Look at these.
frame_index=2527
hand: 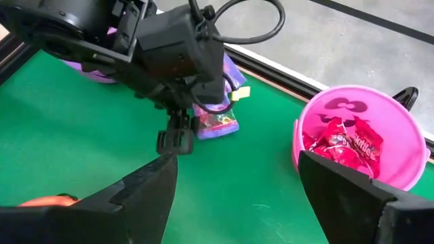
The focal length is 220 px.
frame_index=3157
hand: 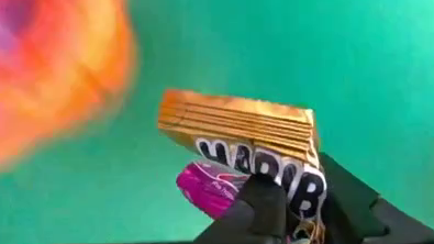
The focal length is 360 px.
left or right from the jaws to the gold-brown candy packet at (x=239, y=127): left
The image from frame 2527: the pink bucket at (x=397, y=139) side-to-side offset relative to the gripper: 22 centimetres to the right
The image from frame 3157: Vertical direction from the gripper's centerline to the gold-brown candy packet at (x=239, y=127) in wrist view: up
